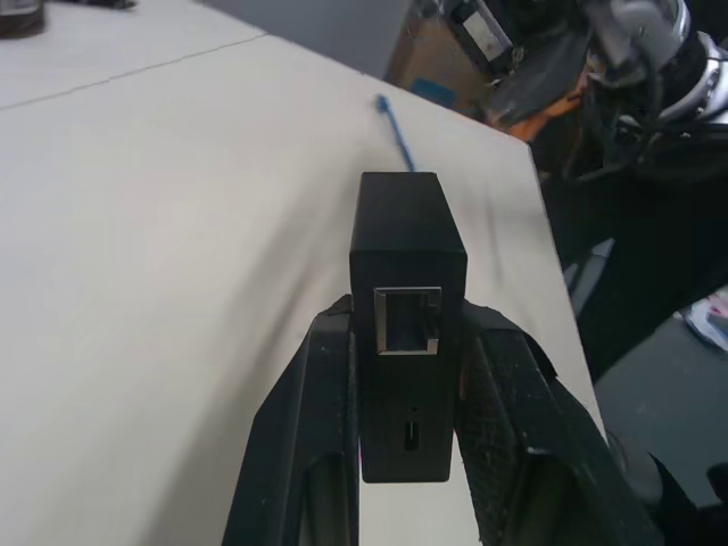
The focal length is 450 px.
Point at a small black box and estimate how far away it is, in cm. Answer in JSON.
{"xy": [407, 258], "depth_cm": 7.5}
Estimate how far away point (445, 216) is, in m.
0.09
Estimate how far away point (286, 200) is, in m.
0.30
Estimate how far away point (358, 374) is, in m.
0.08
